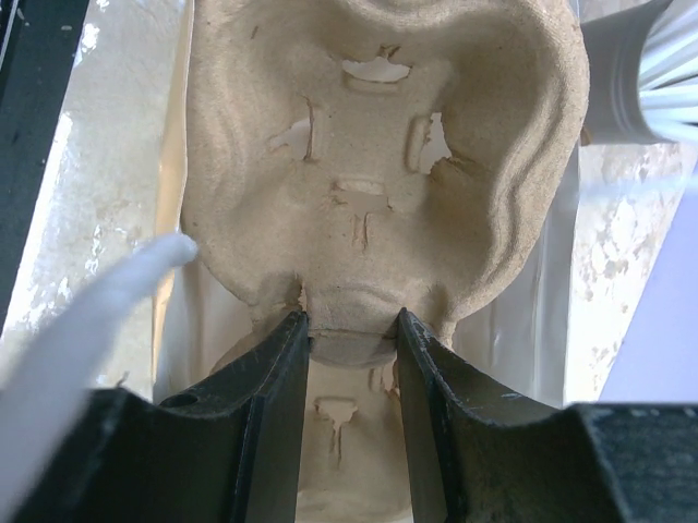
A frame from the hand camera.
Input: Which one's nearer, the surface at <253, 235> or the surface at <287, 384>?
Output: the surface at <287, 384>
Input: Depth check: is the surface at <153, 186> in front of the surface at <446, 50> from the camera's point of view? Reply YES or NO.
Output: NO
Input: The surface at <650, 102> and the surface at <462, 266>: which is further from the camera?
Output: the surface at <650, 102>
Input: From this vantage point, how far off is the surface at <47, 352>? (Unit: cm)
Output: 34.6 centimetres
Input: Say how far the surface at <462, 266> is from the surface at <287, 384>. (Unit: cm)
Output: 7.1 centimetres
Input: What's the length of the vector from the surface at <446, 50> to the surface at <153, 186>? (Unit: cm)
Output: 28.3 centimetres
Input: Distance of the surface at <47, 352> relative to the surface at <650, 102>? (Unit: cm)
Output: 51.4 centimetres
